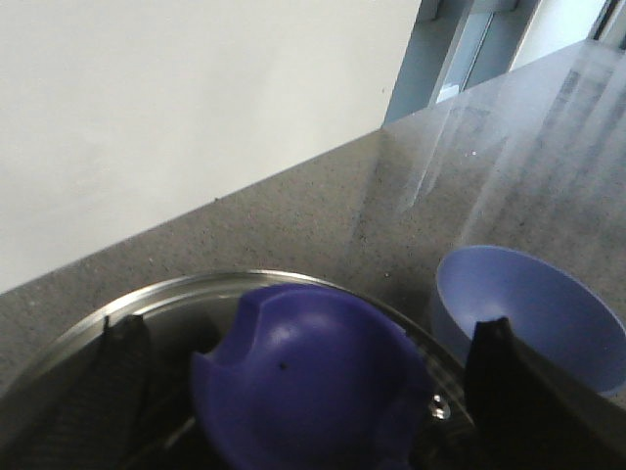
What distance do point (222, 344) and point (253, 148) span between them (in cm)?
40.2

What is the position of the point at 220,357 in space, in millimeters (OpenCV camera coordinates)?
(-23, 36, 121)

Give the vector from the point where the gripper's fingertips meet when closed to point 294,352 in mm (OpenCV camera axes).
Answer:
(-5, 3, 12)

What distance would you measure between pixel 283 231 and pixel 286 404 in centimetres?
37.1

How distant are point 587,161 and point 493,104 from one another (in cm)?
22.5

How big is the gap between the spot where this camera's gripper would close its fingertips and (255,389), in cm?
1.7

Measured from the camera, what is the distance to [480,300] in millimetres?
416

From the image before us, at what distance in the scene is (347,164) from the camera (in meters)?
0.633

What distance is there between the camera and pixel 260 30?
0.427 meters

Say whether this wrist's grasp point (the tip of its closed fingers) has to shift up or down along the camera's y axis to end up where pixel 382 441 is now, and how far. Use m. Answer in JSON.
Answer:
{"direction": "down", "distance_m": 0.020}

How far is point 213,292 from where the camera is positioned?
209mm

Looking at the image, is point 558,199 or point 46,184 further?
point 558,199

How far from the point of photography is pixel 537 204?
0.668 metres

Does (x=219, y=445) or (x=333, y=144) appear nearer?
(x=219, y=445)

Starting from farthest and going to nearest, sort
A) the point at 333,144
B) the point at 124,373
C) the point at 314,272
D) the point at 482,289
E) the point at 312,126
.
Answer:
the point at 333,144 → the point at 312,126 → the point at 314,272 → the point at 482,289 → the point at 124,373

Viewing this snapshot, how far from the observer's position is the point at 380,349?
5.17 inches

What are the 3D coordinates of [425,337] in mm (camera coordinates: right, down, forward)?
(45, 48, 192)

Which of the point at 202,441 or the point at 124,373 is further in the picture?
the point at 202,441

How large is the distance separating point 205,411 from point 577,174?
0.816 metres

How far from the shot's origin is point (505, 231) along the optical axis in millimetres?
589

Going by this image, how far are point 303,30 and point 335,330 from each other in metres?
0.404

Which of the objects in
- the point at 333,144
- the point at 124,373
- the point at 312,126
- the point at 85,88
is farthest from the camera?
the point at 333,144

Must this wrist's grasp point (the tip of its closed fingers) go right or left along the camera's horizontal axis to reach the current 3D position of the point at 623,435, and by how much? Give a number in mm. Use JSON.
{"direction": "right", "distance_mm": 45}

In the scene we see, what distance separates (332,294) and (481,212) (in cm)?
51.7

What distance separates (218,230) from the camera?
1.522ft

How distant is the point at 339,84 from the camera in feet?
1.926

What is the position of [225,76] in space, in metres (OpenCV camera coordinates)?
(-0.076, -0.120, 0.420)
